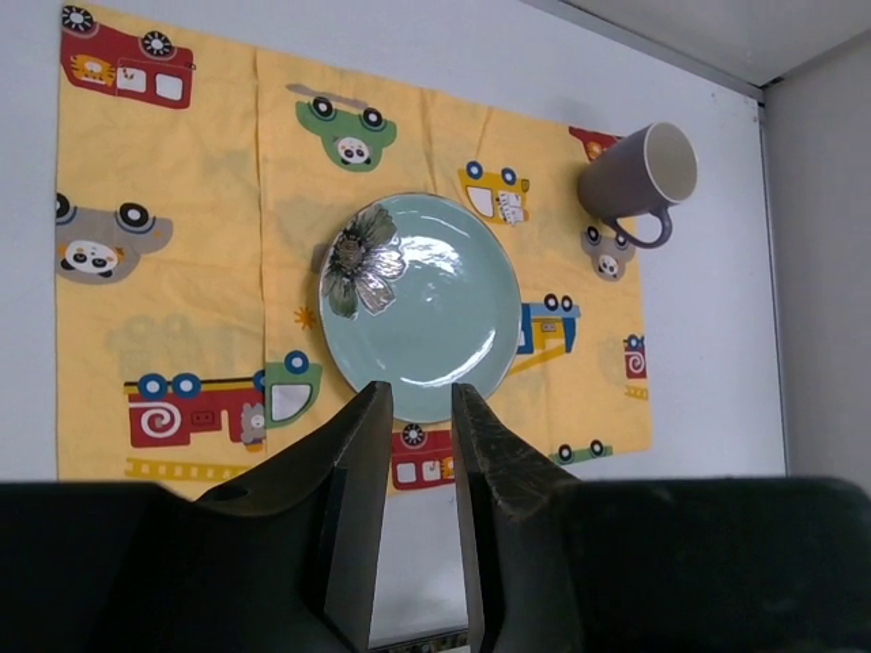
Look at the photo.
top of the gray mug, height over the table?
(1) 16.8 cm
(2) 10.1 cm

2

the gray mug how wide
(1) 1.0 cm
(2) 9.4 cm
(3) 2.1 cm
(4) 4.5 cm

2

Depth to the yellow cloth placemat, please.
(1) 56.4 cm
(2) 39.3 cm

2

